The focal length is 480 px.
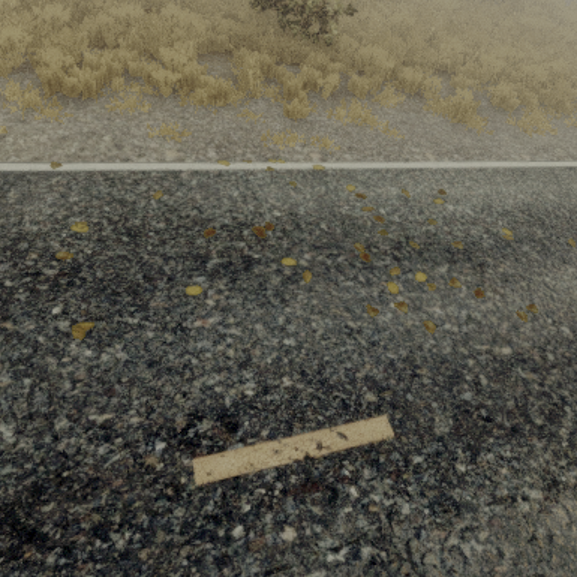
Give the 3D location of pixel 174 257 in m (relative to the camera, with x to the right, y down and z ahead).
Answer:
(-1.08, -0.33, 4.63)

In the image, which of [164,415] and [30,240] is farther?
[30,240]

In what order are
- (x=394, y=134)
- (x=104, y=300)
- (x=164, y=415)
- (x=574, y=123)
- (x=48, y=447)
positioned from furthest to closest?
(x=574, y=123), (x=394, y=134), (x=104, y=300), (x=164, y=415), (x=48, y=447)

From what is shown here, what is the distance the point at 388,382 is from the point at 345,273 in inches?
49.6

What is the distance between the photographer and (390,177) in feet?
21.1

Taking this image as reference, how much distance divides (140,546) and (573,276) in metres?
5.21

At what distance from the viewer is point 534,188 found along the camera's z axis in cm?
695

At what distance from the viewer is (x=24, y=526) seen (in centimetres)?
300

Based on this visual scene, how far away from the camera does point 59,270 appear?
168 inches

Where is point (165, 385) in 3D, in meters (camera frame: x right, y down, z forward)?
(-0.91, 0.70, 3.72)

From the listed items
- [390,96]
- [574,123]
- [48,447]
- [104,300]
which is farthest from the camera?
[574,123]

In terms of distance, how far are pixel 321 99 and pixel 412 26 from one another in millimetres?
5465

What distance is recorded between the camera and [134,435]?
344 cm

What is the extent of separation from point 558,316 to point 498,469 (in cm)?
209

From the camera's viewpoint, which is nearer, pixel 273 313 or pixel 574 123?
pixel 273 313

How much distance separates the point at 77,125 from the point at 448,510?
595 centimetres

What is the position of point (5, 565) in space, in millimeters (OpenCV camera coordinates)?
(-1536, 1485, 2869)

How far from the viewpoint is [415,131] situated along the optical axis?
7.88m

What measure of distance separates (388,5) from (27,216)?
11500 millimetres

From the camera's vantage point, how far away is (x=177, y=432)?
3.51 meters

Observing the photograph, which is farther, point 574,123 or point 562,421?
point 574,123

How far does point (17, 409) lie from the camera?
3.42 meters

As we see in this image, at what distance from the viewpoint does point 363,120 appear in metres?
7.67
